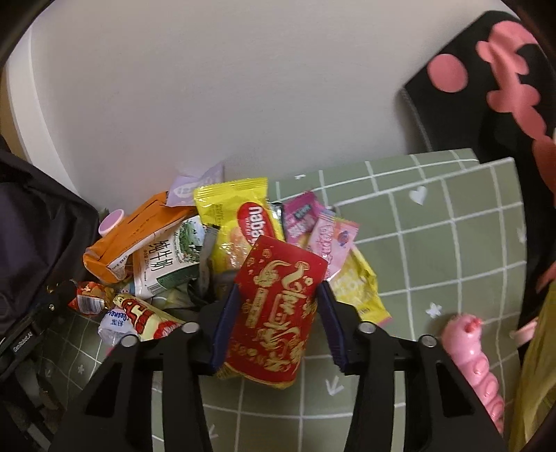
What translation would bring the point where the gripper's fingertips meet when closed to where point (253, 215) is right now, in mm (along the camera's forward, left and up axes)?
(45, 21, 53)

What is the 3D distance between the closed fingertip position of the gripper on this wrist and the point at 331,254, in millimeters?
57

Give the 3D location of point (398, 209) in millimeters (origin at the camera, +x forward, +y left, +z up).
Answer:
(157, -99, 21)

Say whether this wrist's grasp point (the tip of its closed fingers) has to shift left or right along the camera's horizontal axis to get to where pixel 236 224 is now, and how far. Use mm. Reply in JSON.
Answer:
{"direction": "left", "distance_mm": 35}

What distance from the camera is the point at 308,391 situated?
0.131 metres

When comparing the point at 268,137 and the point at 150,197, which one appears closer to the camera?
the point at 268,137

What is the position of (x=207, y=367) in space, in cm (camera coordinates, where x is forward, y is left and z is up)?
(6.3, 2.5, -4.7)

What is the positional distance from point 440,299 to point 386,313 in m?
0.052

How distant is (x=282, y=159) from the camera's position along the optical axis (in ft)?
0.729

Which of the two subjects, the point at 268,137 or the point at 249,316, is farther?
the point at 268,137

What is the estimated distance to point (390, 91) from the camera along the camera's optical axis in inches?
6.06

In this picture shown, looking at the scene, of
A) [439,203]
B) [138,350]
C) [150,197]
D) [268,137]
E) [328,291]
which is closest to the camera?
[138,350]

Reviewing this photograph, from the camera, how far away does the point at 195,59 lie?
144 mm

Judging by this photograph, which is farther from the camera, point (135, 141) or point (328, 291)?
point (135, 141)

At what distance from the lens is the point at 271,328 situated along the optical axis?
108 millimetres

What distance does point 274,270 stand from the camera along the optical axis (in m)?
0.117

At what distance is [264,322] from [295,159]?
17.2 cm

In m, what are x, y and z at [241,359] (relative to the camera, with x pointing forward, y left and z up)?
(0.107, 0.021, -0.071)

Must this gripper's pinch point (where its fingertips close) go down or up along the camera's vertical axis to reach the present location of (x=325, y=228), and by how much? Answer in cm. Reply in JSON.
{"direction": "up", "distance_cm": 4.1}

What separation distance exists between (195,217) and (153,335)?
119 millimetres

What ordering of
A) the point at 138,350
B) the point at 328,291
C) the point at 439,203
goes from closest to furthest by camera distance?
the point at 138,350, the point at 328,291, the point at 439,203

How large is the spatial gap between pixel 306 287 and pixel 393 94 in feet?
0.646

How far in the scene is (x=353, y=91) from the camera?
0.161m

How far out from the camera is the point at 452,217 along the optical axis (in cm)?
12.9

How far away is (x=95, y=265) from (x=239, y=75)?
229mm

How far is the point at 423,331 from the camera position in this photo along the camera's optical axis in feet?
0.460

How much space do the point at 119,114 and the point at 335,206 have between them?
27.4cm
